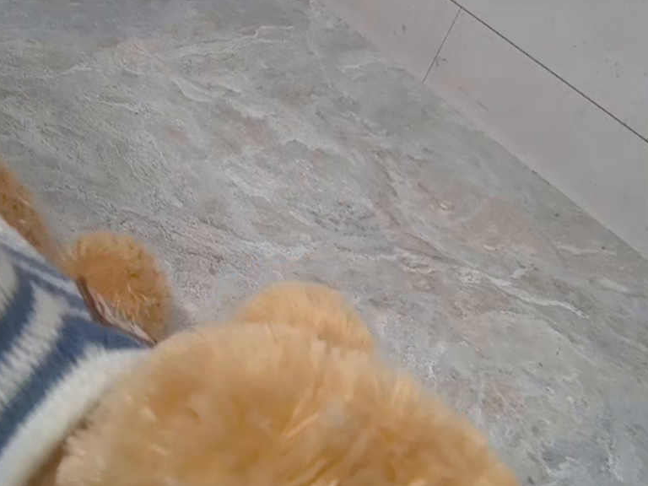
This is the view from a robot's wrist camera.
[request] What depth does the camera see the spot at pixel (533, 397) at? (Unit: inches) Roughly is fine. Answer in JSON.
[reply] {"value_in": 16}
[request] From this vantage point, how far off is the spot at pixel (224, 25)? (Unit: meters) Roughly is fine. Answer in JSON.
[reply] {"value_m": 0.62}
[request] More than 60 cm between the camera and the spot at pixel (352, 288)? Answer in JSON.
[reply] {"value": false}
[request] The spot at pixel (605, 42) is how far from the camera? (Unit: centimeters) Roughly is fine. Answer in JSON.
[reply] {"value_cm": 62}
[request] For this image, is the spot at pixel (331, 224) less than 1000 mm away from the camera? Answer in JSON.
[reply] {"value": true}
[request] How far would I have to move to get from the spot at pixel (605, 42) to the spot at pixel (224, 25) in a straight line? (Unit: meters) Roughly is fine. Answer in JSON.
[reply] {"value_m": 0.37}
